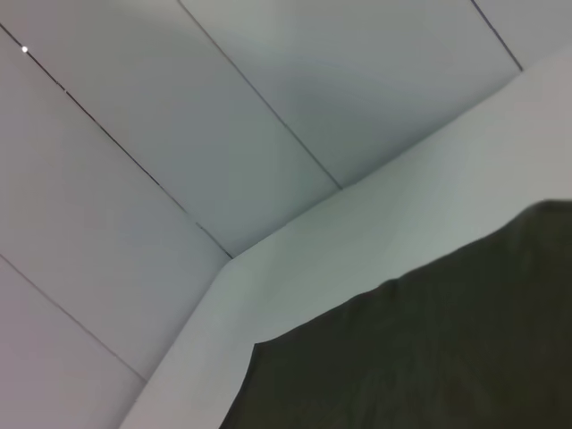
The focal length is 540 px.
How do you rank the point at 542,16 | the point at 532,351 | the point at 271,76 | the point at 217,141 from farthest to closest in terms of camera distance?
1. the point at 217,141
2. the point at 271,76
3. the point at 542,16
4. the point at 532,351

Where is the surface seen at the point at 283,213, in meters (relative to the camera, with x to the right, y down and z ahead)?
(-0.016, -0.009, 1.171)

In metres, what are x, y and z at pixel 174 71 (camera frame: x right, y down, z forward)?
(-0.225, -0.281, 1.053)

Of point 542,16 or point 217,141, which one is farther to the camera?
point 217,141

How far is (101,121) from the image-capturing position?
1.199 meters

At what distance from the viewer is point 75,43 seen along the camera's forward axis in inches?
42.80

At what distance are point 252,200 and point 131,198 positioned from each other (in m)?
0.267

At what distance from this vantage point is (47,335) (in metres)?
0.968

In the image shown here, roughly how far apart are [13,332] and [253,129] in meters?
0.560

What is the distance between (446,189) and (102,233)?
720 millimetres

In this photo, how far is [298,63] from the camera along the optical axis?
949mm

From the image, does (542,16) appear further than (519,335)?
Yes

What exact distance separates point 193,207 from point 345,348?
2.431 ft

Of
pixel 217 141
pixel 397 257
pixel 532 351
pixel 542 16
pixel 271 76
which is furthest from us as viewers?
pixel 217 141

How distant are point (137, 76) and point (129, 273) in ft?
1.322

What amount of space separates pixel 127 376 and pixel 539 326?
2.752 feet

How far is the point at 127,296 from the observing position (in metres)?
1.107

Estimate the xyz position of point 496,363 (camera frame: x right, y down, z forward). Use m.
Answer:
(0.155, 0.110, 0.411)

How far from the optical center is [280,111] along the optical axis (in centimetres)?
101.9

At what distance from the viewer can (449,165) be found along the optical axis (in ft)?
2.538

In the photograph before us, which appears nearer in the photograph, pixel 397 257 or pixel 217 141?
pixel 397 257

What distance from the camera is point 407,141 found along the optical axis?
952mm

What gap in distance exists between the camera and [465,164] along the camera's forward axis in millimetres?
740
